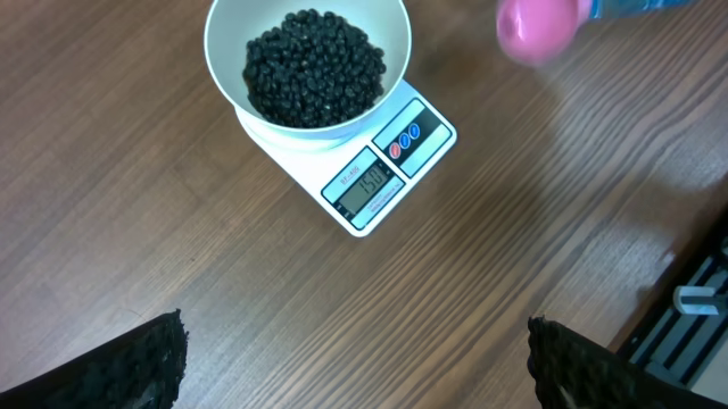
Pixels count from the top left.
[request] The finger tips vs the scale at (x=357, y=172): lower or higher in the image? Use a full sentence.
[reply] In the image, the finger tips appear lower than the scale at (x=357, y=172).
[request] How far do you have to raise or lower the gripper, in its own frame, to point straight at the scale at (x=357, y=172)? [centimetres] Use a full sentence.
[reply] The up/down move of the end effector in its own frame that lines it up with the scale at (x=357, y=172) is 5.8 cm down.
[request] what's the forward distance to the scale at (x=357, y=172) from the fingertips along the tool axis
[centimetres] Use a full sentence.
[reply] The axial distance from the jaws to the scale at (x=357, y=172) is 26.9 cm.
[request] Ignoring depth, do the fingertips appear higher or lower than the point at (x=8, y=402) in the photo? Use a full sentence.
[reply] The fingertips are higher in the photo.
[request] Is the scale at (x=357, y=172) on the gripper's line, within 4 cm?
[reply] no
